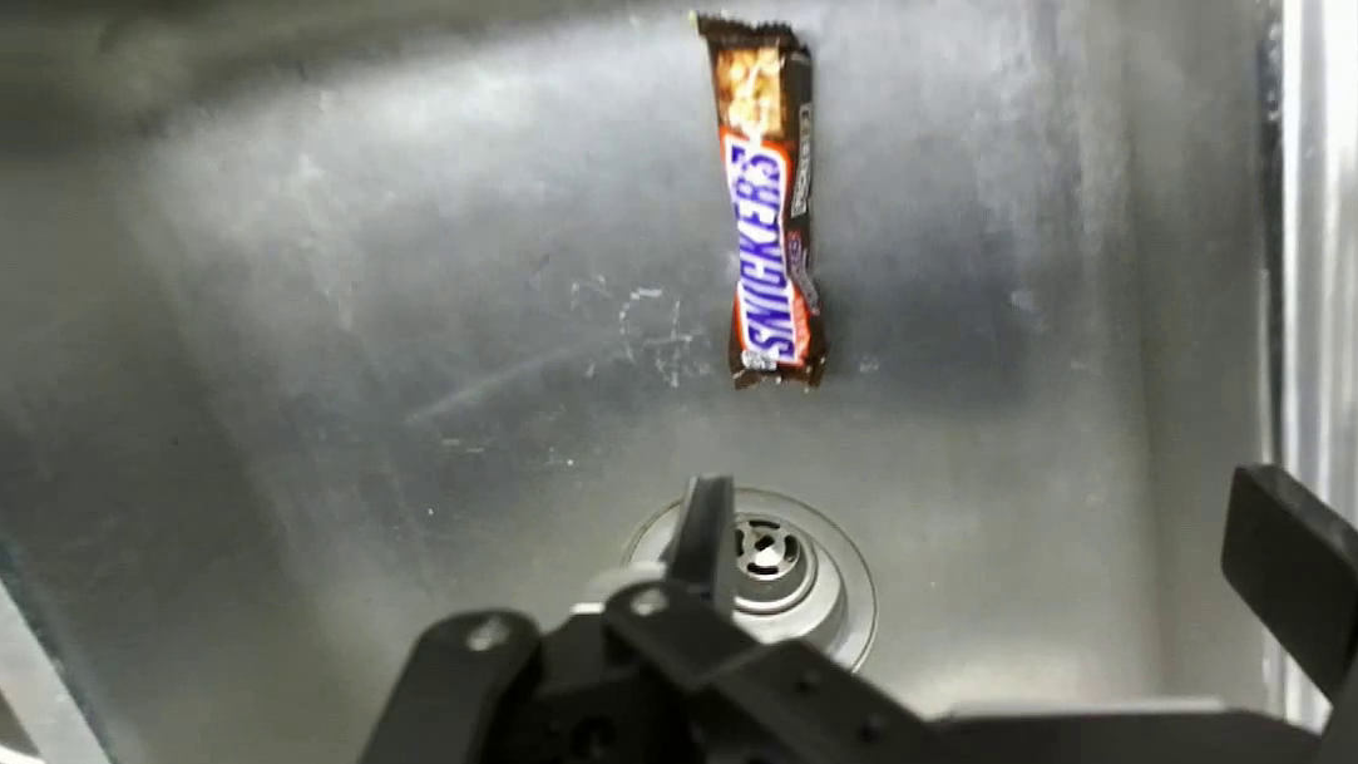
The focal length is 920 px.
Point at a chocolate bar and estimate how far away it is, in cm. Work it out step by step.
Position in the image: (765, 210)
Edge pixels: (751, 23), (788, 378)
Size in pixels = √((788 − 751)² + (378 − 23)²) = 357 px
True size ≈ 12.4 cm
Depth = focal length × true size / size in pixels = 920 × 12.4 / 357 = 32.0 cm
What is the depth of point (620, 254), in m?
0.349
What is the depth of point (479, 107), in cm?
33.1
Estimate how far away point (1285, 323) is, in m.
0.213
